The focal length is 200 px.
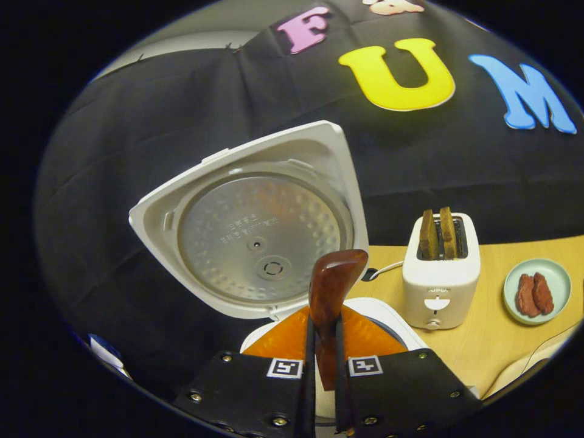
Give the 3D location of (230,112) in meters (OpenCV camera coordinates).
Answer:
(-0.338, -0.606, 0.828)

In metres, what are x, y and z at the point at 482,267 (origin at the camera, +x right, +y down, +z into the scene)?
(0.457, 0.136, 0.291)

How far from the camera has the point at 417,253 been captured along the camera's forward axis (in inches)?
10.48

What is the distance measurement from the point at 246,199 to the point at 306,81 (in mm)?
676

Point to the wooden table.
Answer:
(491,340)

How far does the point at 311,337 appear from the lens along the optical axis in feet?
0.303

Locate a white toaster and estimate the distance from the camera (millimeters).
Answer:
[441,274], 197 millimeters

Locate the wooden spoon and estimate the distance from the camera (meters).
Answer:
(333, 280), 0.094 meters

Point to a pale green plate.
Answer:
[536, 292]

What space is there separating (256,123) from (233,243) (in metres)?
0.830

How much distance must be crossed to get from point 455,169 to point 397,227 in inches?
12.22

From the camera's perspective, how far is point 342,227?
0.244 meters

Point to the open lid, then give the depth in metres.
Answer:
[253, 237], 0.234 metres

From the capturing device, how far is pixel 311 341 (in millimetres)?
88

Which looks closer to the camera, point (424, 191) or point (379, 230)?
point (424, 191)

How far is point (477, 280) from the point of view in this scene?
0.159 m

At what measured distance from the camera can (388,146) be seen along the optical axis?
51.8 centimetres

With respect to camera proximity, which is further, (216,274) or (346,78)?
(346,78)

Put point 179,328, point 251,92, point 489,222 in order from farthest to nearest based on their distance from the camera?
point 251,92 → point 179,328 → point 489,222

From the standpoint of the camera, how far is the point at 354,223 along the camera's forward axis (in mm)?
240

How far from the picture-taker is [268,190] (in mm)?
206

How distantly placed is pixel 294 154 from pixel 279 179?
0.107 ft
